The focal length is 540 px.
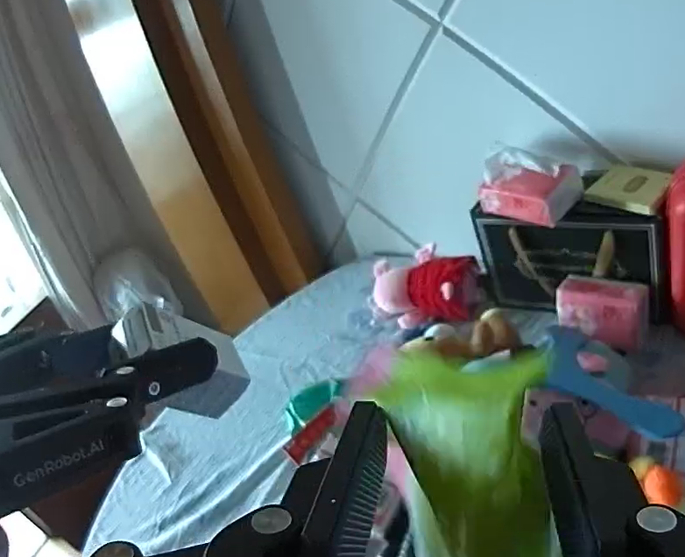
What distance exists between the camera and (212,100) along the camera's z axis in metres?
1.023

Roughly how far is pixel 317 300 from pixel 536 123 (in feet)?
1.782

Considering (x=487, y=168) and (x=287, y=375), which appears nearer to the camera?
(x=487, y=168)

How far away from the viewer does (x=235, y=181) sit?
1.121m

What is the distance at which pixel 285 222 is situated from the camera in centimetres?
114.7

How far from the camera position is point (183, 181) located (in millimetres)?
1154

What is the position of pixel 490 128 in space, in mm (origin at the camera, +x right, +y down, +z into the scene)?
(225, -237, 813)

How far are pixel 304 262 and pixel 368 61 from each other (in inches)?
18.34

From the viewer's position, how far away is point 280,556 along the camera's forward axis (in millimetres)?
77

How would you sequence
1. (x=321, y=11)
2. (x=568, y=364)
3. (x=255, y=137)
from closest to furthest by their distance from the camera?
(x=568, y=364) < (x=321, y=11) < (x=255, y=137)

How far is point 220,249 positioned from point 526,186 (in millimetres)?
759

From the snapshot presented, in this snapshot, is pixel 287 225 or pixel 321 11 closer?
pixel 321 11

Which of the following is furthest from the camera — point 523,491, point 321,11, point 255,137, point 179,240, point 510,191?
point 179,240

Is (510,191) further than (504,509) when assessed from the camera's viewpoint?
Yes

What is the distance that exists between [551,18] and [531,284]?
1.279 ft

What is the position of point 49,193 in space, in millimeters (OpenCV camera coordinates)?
(-973, -266, 1586)

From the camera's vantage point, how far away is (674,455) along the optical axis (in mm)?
448

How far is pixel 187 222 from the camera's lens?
1.240 meters

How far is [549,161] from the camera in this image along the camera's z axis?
67.4 centimetres

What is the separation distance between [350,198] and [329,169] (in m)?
0.073

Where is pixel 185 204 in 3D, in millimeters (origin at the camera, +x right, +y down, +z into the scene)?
(-362, -164, 1201)

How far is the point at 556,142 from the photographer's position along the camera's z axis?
755 millimetres

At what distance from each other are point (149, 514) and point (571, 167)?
2.616ft
